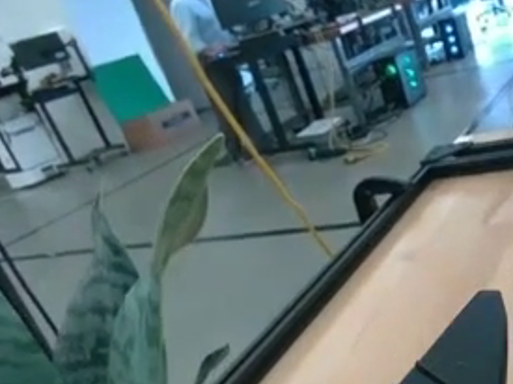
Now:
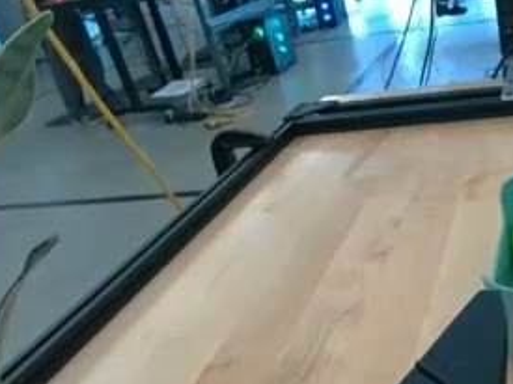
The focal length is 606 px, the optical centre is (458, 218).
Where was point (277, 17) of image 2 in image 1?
[407, 54]
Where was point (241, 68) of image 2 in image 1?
[375, 104]
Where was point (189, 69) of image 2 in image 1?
[329, 109]
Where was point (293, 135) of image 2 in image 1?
[430, 178]
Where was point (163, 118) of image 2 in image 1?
[306, 155]
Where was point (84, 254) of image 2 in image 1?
[242, 284]
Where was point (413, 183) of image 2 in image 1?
out of view
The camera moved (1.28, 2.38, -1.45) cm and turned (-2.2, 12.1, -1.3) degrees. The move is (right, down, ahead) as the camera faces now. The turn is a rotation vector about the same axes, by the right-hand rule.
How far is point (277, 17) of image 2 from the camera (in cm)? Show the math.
Match in image 1: (407, 54)
Lens distortion: small
With the camera's turn undone = (407, 54) rotated by (2.2, -12.1, 1.3) degrees = (277, 19)
Parallax in y = 19 − 17 = 2 px, too small to triangulate
Estimated depth ≈ 459.7 cm
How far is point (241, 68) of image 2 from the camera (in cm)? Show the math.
Match in image 1: (375, 104)
Lens distortion: small
With the camera's turn undone = (375, 104) rotated by (2.2, -12.1, 1.3) degrees = (240, 69)
Parallax in x = 240 − 241 = -1 px, too small to triangulate
Estimated depth ≈ 461.2 cm
